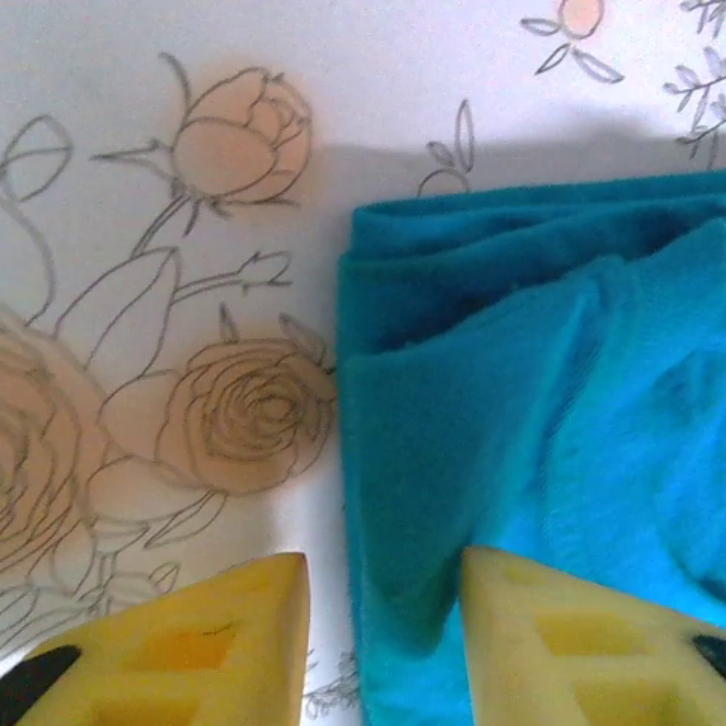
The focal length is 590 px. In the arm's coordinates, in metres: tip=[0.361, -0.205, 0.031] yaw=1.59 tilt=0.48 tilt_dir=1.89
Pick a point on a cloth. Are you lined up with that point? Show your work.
Cloth: pixel (596, 377)
Spot straight below the gripper: (374, 564)
Error right in the image ≈ 0.044 m
Error up in the image ≈ 0.027 m
Image right, in the arm's axes = (cos(yaw), sin(yaw)) = (cos(1.59), sin(1.59)) = (-0.019, 1.000)
Image up, in the arm's axes = (-sin(yaw), cos(yaw)) = (-1.000, -0.019)
Move = error right × image right + error up × image up = 0.044 × (-0.019, 1.000) + 0.027 × (-1.000, -0.019) = (-0.028, 0.043) m
New position = tip + move = (0.361, -0.205) + (-0.028, 0.043) = (0.333, -0.162) m
Length of the move = √((-0.028)² + 0.043²) = 0.051 m
Lined up (within 0.02 m)? 0.051 ≥ 0.02, so no
